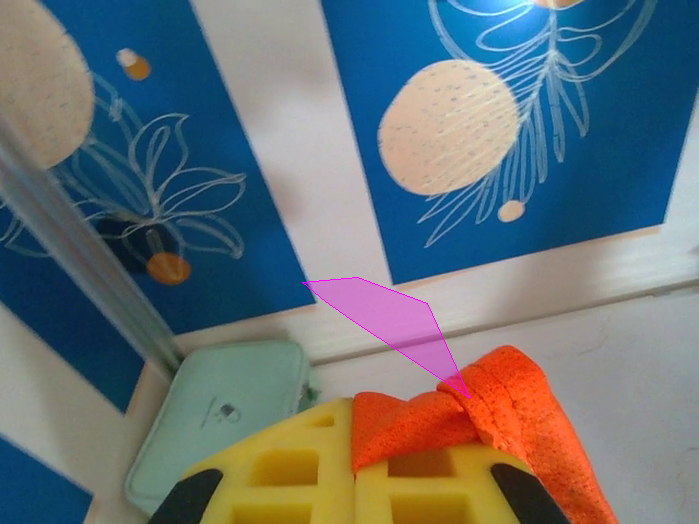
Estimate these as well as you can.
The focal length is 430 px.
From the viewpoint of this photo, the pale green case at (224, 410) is 62.6 cm away.
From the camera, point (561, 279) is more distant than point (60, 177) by 16.0 cm.
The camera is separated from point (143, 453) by 59.9 cm.
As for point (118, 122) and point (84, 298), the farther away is point (84, 298).
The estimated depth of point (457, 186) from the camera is 57.4 cm.
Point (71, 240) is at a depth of 55.7 cm.
